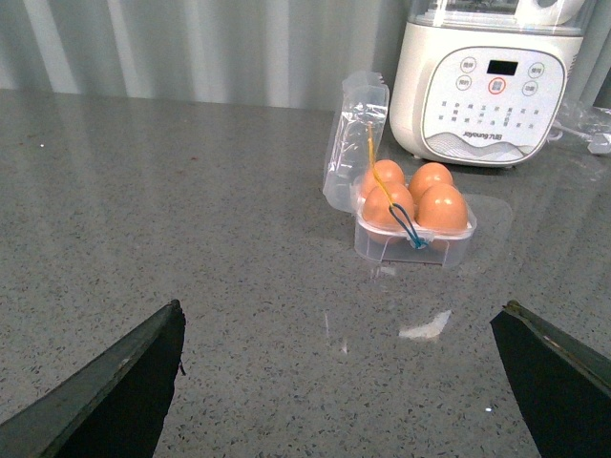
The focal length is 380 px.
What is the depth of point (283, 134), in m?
0.611
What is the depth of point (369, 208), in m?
0.312
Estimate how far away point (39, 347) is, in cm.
23.5
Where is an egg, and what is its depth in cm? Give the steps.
Location: (442, 212)
Endpoints: (417, 208), (467, 208)
Apparent size = 467 − 417 = 50 px
Physical size ≈ 4.0 cm
Distance = focal length × physical size / apparent size = 380 × 4.0 / 50 = 30.4 cm
